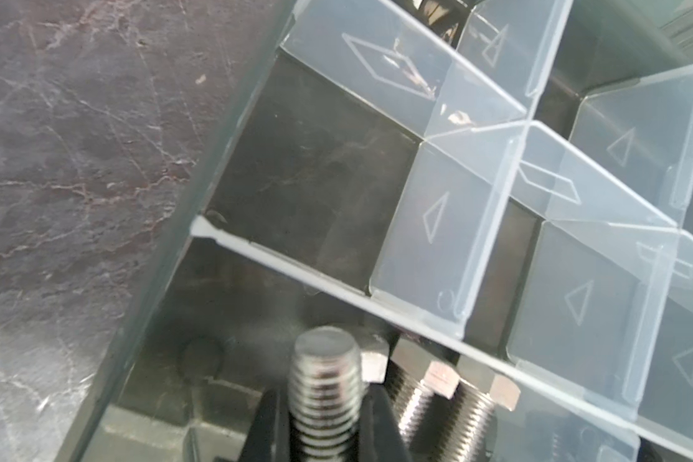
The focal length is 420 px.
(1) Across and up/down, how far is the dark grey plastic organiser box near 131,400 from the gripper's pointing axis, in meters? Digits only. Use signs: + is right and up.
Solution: -0.059, -0.029
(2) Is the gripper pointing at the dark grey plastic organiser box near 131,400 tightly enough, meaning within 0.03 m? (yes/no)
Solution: No
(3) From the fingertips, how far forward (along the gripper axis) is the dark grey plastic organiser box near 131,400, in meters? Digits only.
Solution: 0.027
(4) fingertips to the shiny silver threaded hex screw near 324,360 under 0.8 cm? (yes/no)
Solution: No
